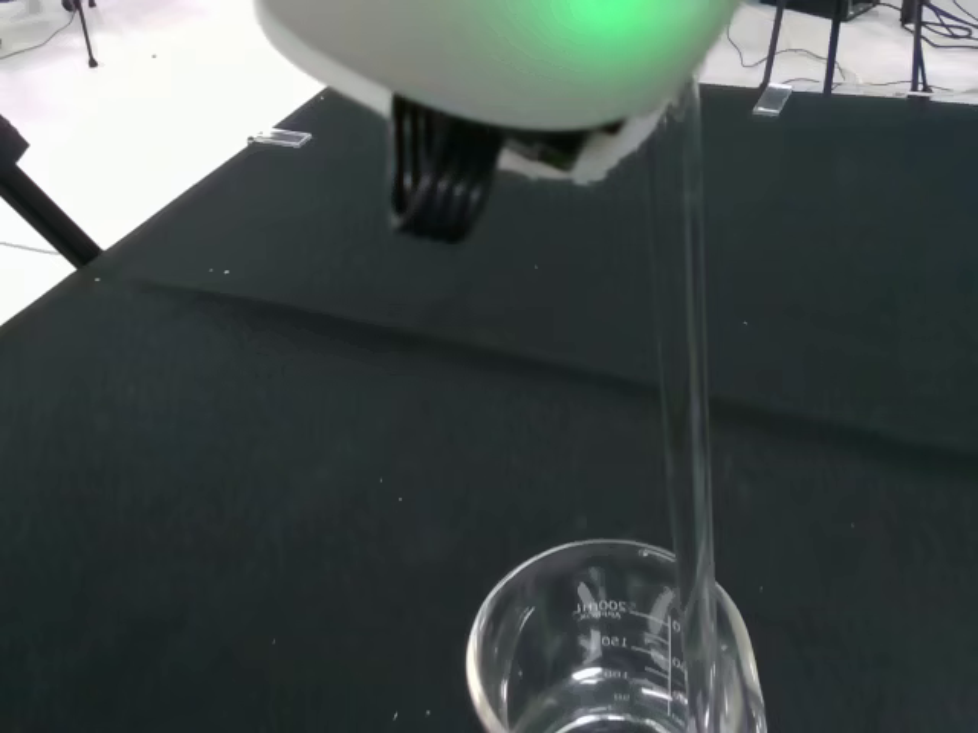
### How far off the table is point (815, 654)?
Its height is 0.0 cm.

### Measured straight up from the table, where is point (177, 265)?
Its height is 0.0 cm.

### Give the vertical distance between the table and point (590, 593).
It's 7.9 cm up.

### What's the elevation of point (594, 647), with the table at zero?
Its height is 5.6 cm.

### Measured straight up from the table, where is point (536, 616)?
Its height is 8.0 cm.

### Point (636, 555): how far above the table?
It's 9.4 cm up.

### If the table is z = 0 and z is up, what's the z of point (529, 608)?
Its height is 8.4 cm.

